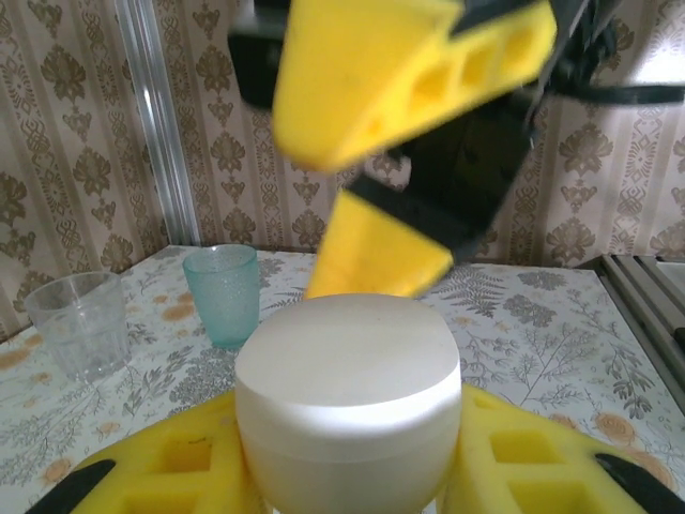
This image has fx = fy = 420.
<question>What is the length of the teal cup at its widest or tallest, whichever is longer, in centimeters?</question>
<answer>Looks like 11.6 cm.</answer>
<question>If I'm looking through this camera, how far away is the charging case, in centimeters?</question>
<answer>That's 5.7 cm.</answer>
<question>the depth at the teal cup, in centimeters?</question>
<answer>That's 42.1 cm.</answer>
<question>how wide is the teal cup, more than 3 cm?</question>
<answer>Yep</answer>
